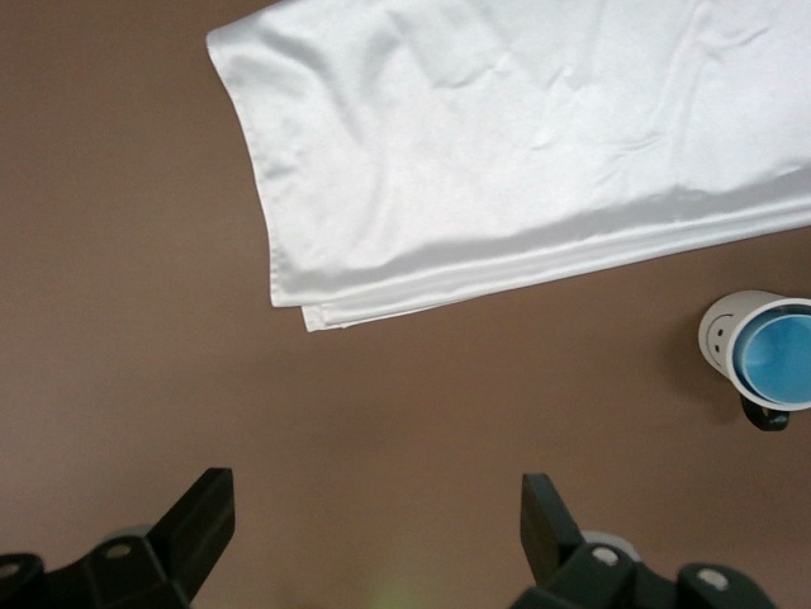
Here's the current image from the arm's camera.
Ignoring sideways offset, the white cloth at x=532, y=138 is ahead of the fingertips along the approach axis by 35 cm.
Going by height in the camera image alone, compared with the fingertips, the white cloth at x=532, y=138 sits higher.
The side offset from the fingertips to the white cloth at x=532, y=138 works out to 13 cm to the right.
